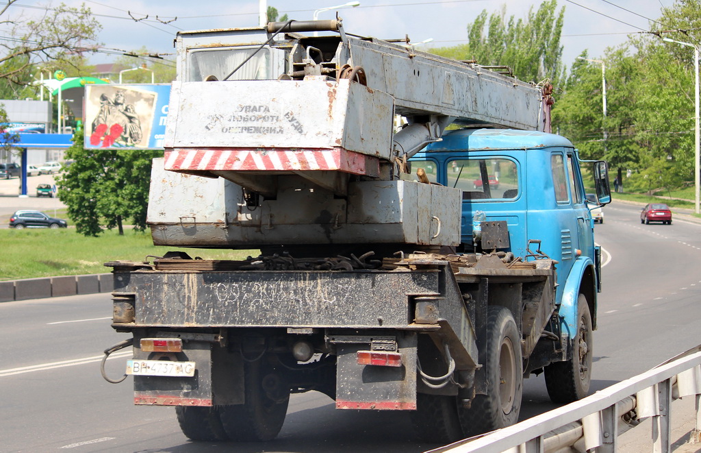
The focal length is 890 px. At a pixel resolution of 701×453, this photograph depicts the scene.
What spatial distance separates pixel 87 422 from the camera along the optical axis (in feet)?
25.1

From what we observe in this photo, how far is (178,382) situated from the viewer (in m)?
5.91

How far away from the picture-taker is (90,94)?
104ft

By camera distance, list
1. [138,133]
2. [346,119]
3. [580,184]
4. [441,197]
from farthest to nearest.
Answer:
[138,133] → [580,184] → [441,197] → [346,119]

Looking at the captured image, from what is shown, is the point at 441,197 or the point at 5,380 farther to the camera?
the point at 5,380

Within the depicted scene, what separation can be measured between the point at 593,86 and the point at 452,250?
74.2 m

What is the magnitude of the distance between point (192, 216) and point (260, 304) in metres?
1.03

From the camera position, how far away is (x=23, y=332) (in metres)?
13.7

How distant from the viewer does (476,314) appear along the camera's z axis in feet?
21.1

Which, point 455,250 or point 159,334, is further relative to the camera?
point 455,250

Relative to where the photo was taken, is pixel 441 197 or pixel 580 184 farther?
pixel 580 184

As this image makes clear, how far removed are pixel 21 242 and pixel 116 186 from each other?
7.05 metres

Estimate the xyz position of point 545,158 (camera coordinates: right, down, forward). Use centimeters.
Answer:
(183, -64, 836)

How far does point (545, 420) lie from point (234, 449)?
10.7 feet

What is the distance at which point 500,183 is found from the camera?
844 centimetres

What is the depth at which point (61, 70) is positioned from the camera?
25438mm

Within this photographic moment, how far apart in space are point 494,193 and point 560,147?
0.85 m

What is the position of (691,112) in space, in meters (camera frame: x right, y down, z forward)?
(23.81, -7.94, 62.31)

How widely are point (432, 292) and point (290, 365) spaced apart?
1.63 metres

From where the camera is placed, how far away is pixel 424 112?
7.63m

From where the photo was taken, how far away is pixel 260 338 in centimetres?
619

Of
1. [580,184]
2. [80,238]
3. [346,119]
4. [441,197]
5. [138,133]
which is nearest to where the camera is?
[346,119]

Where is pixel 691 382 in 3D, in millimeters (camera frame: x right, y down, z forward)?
(2433, 1110, 6367)
